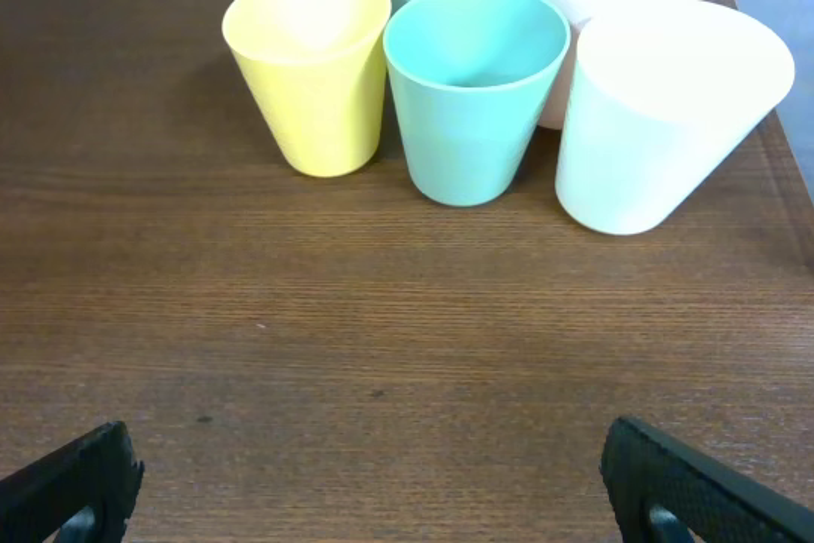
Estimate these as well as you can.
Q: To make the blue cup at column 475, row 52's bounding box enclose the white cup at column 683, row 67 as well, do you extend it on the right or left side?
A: Right.
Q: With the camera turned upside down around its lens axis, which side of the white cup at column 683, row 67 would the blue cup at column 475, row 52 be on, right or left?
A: Right.
